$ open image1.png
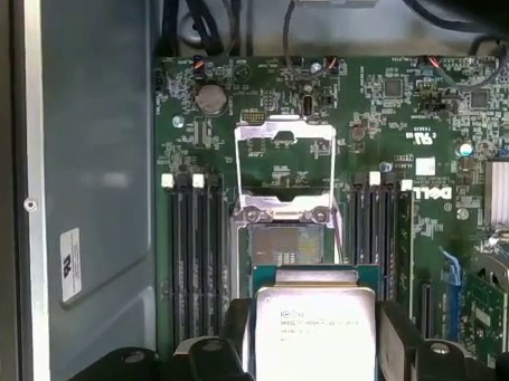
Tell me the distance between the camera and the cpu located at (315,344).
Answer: approximately 150 mm
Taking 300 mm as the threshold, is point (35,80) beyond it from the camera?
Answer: no
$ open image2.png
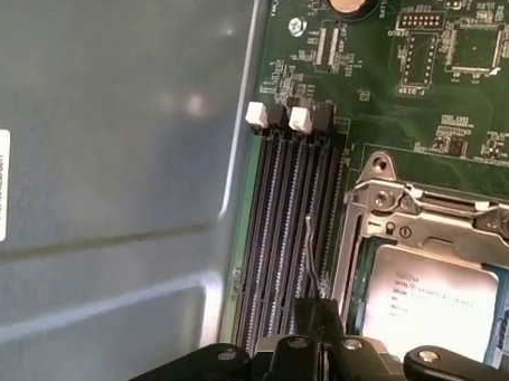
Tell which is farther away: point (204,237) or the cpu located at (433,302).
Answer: point (204,237)
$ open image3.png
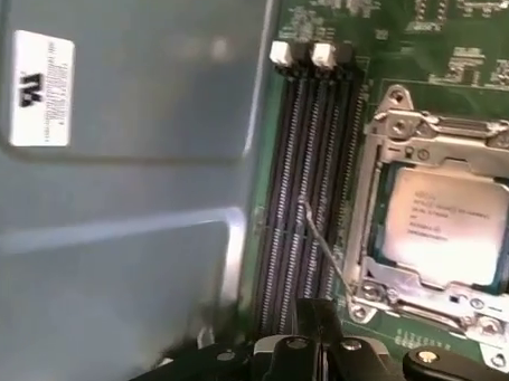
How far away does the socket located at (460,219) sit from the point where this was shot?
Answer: approximately 161 mm
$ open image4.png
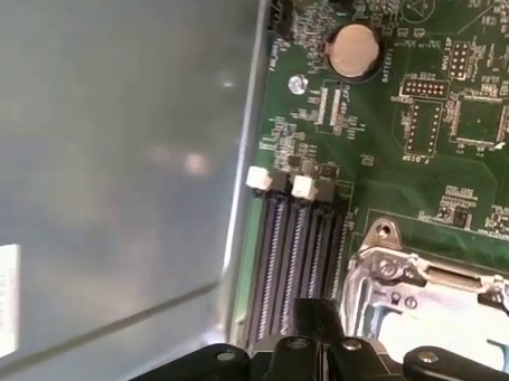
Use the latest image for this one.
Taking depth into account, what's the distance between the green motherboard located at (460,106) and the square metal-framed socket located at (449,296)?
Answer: approximately 67 mm
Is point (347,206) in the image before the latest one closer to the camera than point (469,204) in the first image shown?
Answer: yes
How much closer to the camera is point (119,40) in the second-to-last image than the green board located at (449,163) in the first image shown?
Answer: 152 mm
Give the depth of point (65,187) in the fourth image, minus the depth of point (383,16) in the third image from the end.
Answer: -42 mm
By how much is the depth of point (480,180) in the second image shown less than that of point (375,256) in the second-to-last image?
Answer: 34 mm
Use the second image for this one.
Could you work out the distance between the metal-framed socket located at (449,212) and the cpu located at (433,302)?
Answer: approximately 32 mm
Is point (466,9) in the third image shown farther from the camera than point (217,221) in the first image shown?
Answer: no
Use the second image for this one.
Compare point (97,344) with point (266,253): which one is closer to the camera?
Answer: point (97,344)
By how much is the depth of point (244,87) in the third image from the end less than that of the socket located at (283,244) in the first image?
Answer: 108 mm
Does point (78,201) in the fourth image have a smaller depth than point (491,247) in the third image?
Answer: yes
